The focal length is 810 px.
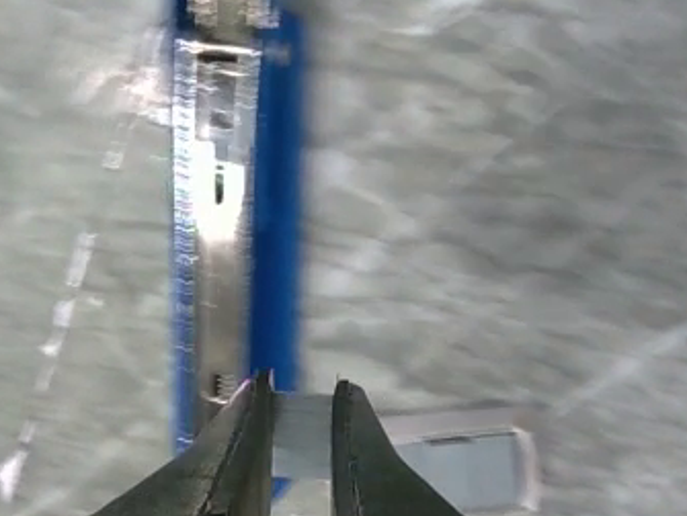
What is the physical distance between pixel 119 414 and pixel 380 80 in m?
0.13

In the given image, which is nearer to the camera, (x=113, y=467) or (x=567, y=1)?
(x=567, y=1)

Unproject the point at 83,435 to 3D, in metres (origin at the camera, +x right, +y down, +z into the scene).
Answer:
(-0.085, 0.058, 0.258)

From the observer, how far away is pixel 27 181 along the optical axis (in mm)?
225

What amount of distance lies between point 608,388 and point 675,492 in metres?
0.04

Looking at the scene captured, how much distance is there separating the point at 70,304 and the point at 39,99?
0.06 meters

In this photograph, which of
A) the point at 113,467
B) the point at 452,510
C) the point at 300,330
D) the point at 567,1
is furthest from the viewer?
the point at 113,467

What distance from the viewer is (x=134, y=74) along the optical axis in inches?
8.28

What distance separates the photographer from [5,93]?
0.21 m

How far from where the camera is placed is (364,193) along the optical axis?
0.22m

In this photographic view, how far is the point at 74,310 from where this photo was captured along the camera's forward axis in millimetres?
240

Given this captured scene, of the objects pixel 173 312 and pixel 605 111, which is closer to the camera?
pixel 605 111

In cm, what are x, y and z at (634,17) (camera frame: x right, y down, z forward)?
(6.9, -5.7, 19.4)

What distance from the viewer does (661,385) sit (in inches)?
9.09

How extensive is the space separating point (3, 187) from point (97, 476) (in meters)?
0.10

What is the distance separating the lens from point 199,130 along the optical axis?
0.19m

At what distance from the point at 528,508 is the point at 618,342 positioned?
5.6 centimetres

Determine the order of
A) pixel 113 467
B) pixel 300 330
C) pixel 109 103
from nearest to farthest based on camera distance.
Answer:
pixel 109 103
pixel 300 330
pixel 113 467

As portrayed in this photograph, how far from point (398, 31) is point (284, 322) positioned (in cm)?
8.6

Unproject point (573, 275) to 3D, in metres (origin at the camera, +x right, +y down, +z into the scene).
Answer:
(0.062, 0.005, 0.220)

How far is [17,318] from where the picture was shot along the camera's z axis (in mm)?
243

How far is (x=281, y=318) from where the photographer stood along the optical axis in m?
0.23

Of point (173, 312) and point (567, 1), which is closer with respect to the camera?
point (567, 1)
